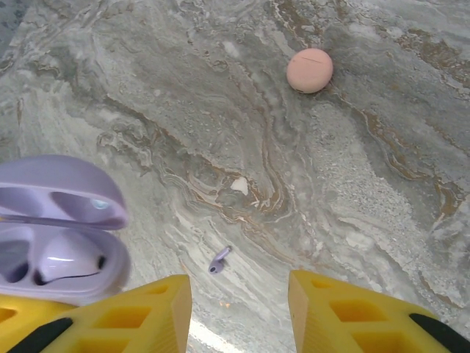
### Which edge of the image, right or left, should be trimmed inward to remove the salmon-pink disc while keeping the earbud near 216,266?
Right

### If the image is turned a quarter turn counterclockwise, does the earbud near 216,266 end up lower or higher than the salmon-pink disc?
Lower

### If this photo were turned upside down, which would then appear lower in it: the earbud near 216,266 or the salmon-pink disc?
The salmon-pink disc

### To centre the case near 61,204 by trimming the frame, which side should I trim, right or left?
Right

